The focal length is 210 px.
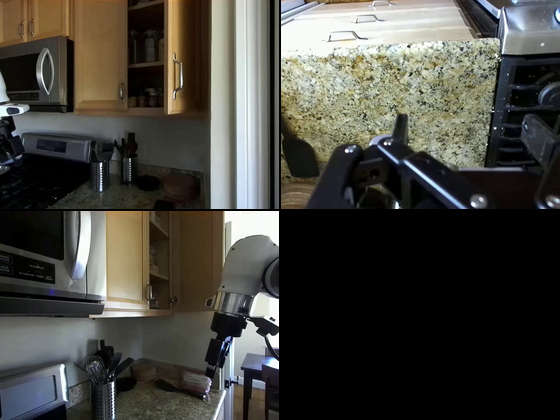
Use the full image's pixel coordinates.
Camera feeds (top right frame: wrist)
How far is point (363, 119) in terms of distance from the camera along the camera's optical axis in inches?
23.23

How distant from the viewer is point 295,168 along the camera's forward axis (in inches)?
26.92

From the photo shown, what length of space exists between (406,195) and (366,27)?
2.146 feet

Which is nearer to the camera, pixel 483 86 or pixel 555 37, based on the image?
pixel 555 37

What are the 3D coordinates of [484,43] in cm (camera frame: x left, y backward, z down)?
(-14.0, -46.5, -13.4)

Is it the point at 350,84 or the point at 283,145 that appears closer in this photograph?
the point at 350,84

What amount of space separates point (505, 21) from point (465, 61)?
114 mm

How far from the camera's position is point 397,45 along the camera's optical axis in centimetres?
47.8

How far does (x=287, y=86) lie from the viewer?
538 mm

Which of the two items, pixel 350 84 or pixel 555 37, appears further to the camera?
pixel 350 84

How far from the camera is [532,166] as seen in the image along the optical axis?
2.136ft

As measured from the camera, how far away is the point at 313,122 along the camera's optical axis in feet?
1.970

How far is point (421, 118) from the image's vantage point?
58.3 centimetres

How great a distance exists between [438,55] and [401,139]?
0.381 metres

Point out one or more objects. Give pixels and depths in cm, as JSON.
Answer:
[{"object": "granite counter", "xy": [379, 86], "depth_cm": 53.0}, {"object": "black spatula", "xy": [299, 156], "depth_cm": 66.5}, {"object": "stove", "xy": [552, 96], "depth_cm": 52.3}]

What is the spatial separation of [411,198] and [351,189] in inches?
1.16

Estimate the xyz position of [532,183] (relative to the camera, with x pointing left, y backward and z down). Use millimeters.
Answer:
(-47, -88, 33)

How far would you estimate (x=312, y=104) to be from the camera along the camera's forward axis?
567mm
